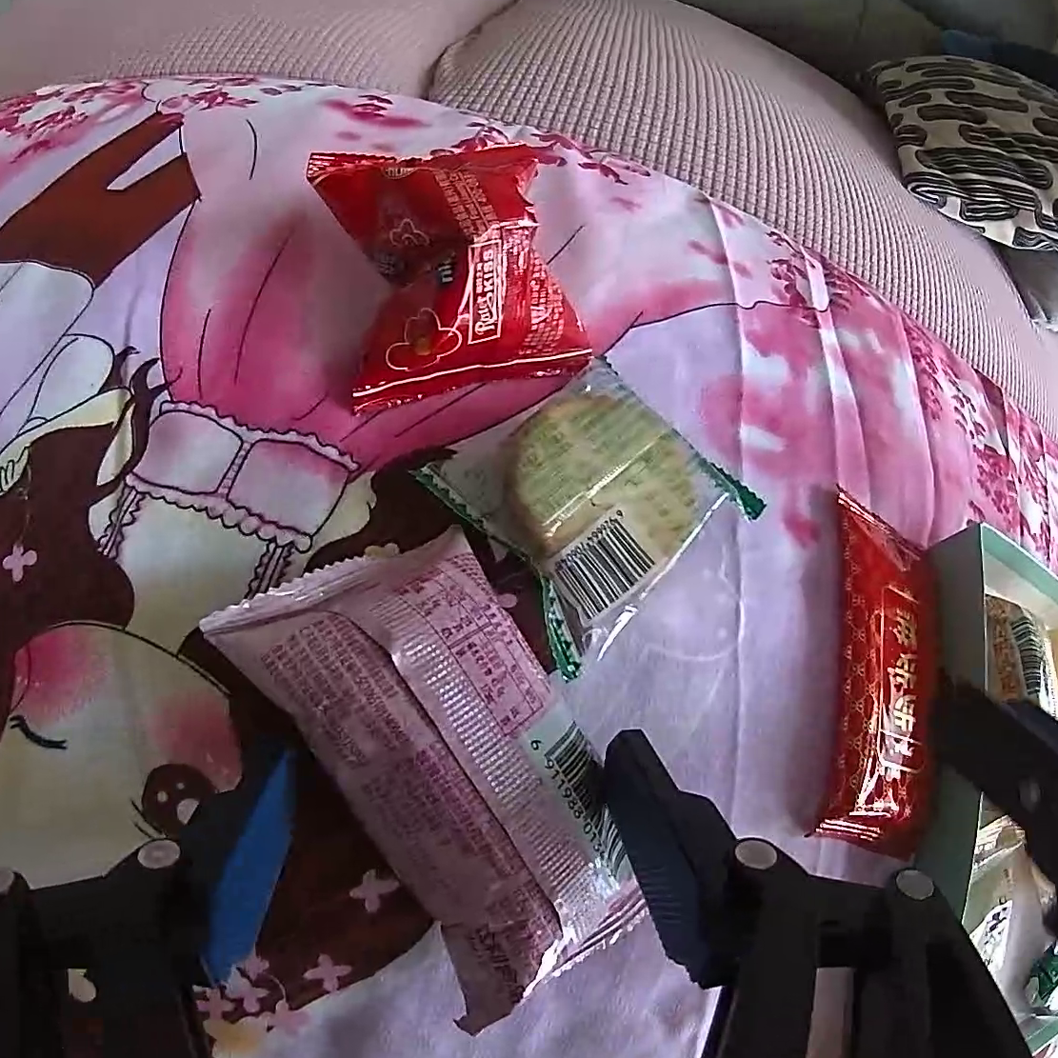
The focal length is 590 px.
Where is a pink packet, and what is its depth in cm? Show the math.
Pixel: (397, 665)
Edges: (357, 815), (553, 688)
Span in the image = √((553 − 357)² + (815 − 688)²) = 234 px
Actual span ≈ 4.5 cm
Distance from the camera = focal length × actual span ÷ span in the image = 590 × 4.5 ÷ 234 = 11.3 cm
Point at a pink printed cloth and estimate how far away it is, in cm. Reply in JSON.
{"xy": [43, 419], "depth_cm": 13.0}
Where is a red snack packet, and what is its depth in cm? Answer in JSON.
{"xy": [884, 776], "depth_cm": 13.7}
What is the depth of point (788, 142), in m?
0.252
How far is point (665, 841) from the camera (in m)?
0.085
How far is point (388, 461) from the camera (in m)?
0.150
